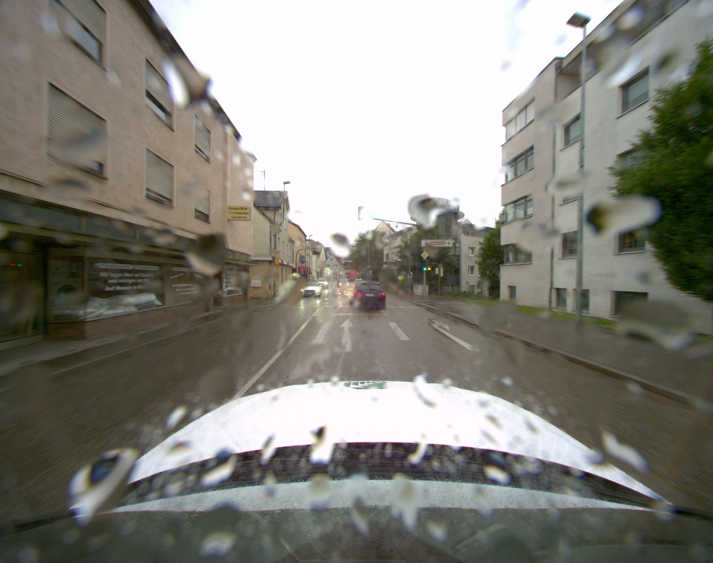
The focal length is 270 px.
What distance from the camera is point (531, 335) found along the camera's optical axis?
6.99m

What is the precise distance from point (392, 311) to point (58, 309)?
37.1 ft

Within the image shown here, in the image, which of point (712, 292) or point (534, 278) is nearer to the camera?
point (712, 292)

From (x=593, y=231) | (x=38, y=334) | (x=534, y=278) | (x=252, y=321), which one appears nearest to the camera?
(x=38, y=334)

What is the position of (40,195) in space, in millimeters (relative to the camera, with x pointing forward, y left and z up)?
(5090, 6131, 1590)

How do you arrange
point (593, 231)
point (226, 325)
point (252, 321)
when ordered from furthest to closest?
point (593, 231)
point (252, 321)
point (226, 325)

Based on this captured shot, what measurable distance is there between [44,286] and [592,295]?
1936cm

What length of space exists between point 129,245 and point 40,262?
1.66m

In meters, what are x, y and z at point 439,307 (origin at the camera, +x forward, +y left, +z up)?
(14.27, -4.19, -1.46)

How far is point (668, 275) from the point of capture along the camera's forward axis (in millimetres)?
6826

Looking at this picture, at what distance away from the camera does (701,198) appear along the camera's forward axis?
599cm

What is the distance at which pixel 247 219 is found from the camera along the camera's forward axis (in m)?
13.8

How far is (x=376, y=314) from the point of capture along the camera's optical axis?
11.7 m

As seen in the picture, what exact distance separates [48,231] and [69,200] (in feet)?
3.43

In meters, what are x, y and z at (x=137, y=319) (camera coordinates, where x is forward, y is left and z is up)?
(8.16, 6.84, -1.18)

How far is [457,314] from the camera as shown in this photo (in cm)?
1131

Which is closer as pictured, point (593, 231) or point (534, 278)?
point (593, 231)

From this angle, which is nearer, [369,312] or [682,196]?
[682,196]

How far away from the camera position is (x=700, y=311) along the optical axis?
8.85 metres

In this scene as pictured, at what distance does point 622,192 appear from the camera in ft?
27.7

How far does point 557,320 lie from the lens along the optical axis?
9241 mm

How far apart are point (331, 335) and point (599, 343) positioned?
20.8 ft

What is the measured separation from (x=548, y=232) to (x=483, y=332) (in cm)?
1084
